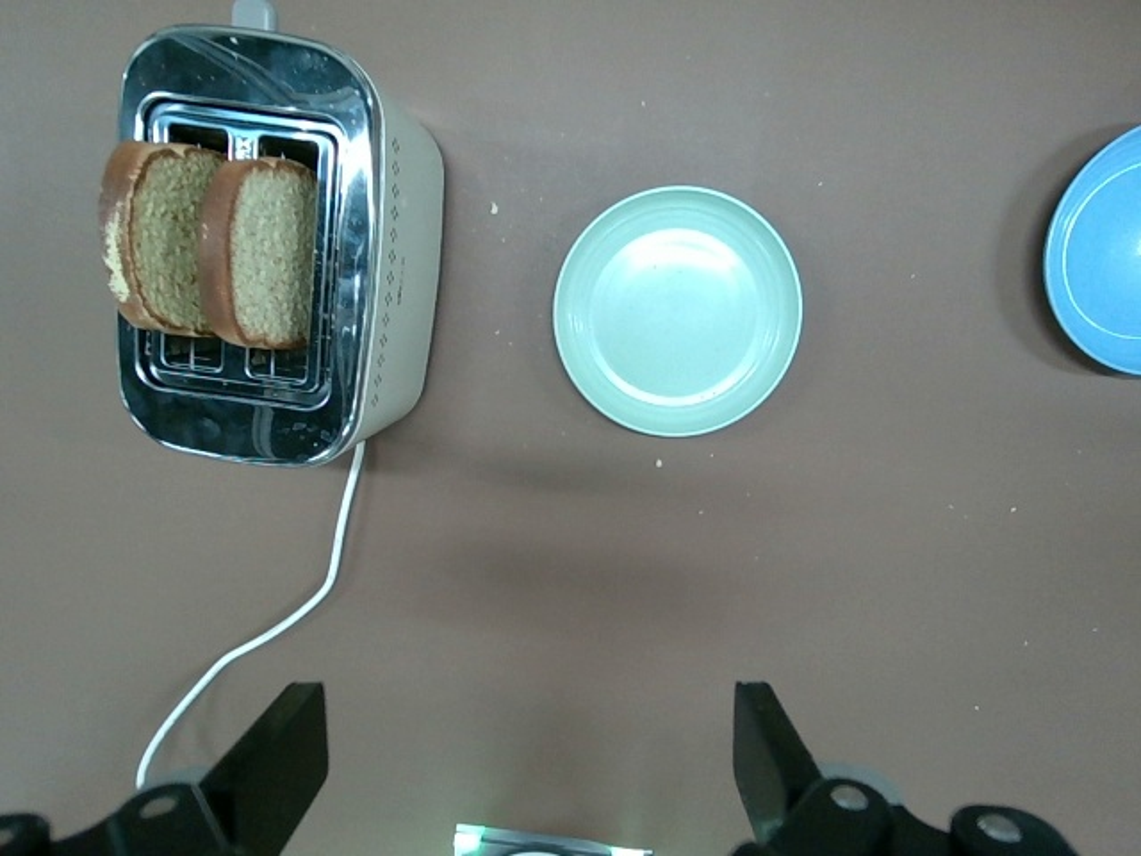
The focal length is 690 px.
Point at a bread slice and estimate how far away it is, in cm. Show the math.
Location: (259, 205)
Endpoints: (251, 347), (261, 158)
Span in the image = sqrt((261 - 251)**2 + (347 - 158)**2) = 189 px
Physical span ~ 10.1 cm
Depth = focal length * physical span / span in the image = 690 * 10.1 / 189 = 36.9 cm
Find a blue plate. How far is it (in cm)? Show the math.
Location: (1095, 230)
Endpoints: (1092, 159), (1092, 355)
Span in the image = 355 - 159 = 196 px
Physical span ~ 15.3 cm
Depth = focal length * physical span / span in the image = 690 * 15.3 / 196 = 53.9 cm
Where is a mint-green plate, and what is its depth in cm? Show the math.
Location: (680, 284)
Endpoints: (553, 312), (801, 312)
Span in the image = 801 - 553 = 248 px
Physical span ~ 19.9 cm
Depth = focal length * physical span / span in the image = 690 * 19.9 / 248 = 55.4 cm
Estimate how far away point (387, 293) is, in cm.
43.3
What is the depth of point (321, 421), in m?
0.42
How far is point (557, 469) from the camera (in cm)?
60.6
